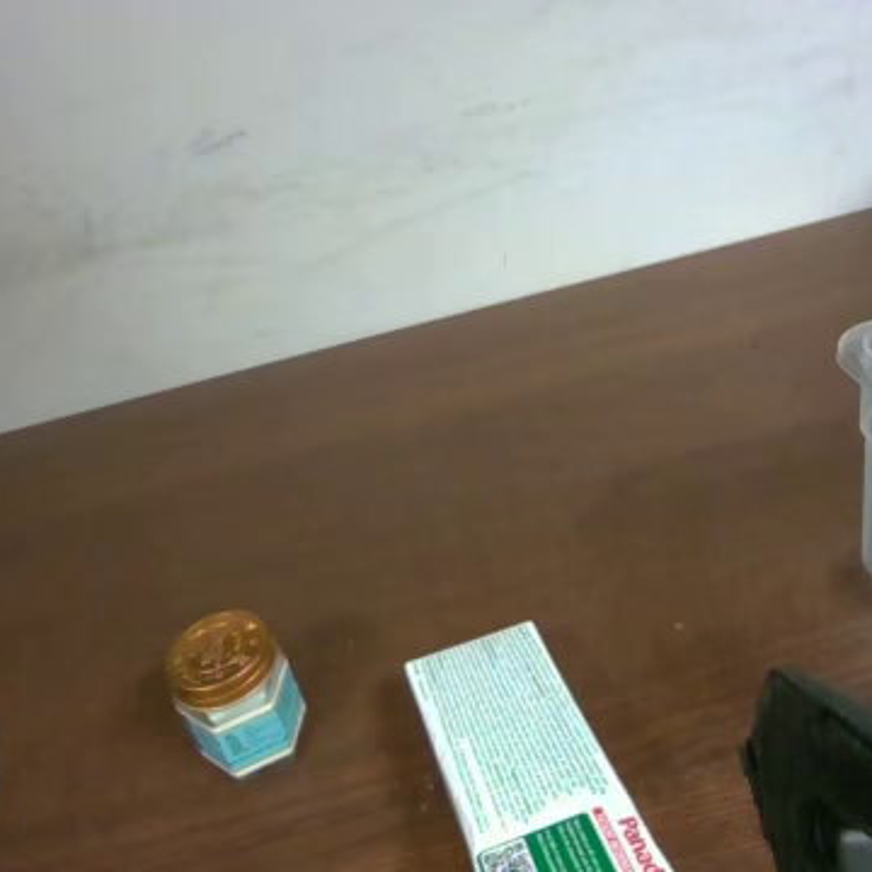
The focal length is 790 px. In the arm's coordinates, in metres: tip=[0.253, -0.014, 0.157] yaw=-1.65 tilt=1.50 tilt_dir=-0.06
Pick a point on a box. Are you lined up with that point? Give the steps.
Box: at (551, 819)
Spot straight below the gripper: below the image
Gap right in the image ≈ 0.020 m
Gap up in the image ≈ 0.072 m
Image right, in the arm's axes = (cos(yaw), sin(yaw)) = (cos(-1.65), sin(-1.65)) = (-0.079, -0.997)
Image up, in the arm's axes = (-sin(yaw), cos(yaw)) = (0.997, -0.079)
Move = gap right × image right + gap up × image up = 0.020 × (-0.079, -0.997) + 0.072 × (0.997, -0.079) = (0.070, -0.026) m
Goal = tip + move = (0.253, -0.014) + (0.070, -0.026) = (0.323, -0.040) m
Distance to move = √(0.070² + (-0.026)²) = 0.075 m
Lined up (within 0.02 m)? 0.075 ≥ 0.02, so no
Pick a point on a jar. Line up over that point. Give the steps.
Jar: at (238, 701)
Spot straight below the gripper: below the image
Gap right in the image ≈ -0.078 m
Gap up in the image ≈ 0.127 m
Image right, in the arm's axes = (cos(yaw), sin(yaw)) = (cos(-1.65), sin(-1.65)) = (-0.079, -0.997)
Image up, in the arm's axes = (-sin(yaw), cos(yaw)) = (0.997, -0.079)
Move = gap right × image right + gap up × image up = -0.078 × (-0.079, -0.997) + 0.127 × (0.997, -0.079) = (0.133, 0.068) m
Goal = tip + move = (0.253, -0.014) + (0.133, 0.068) = (0.386, 0.054) m
Distance to move = √(0.133² + 0.068²) = 0.149 m
Lined up before the move (within 0.02 m)? 0.149 ≥ 0.02, so no
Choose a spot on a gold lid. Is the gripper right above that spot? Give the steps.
Gold lid: at (221, 655)
Spot straight below the gripper: below the image
Gap right in the image ≈ -0.083 m
Gap up in the image ≈ 0.141 m
Image right, in the arm's axes = (cos(yaw), sin(yaw)) = (cos(-1.65), sin(-1.65)) = (-0.079, -0.997)
Image up, in the arm's axes = (-sin(yaw), cos(yaw)) = (0.997, -0.079)
Move = gap right × image right + gap up × image up = -0.083 × (-0.079, -0.997) + 0.141 × (0.997, -0.079) = (0.147, 0.072) m
Goal = tip + move = (0.253, -0.014) + (0.147, 0.072) = (0.400, 0.058) m
Distance to move = √(0.147² + 0.072²) = 0.164 m
Lined up (within 0.02 m)? 0.164 ≥ 0.02, so no
